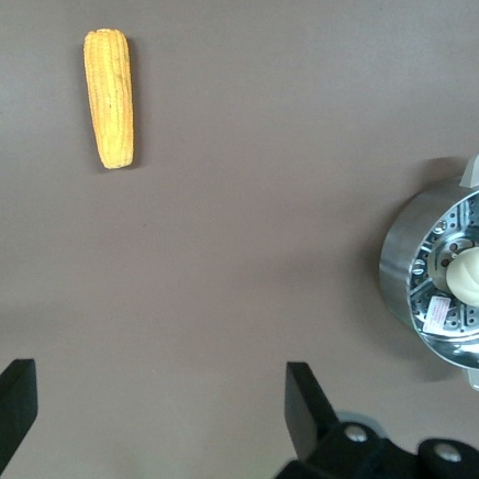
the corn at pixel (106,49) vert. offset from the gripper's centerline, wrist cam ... Up by 206 mm.
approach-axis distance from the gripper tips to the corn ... 326 mm.
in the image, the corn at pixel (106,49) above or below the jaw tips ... Above.
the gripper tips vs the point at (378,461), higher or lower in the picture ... Higher.
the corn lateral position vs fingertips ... Left by 81 mm.
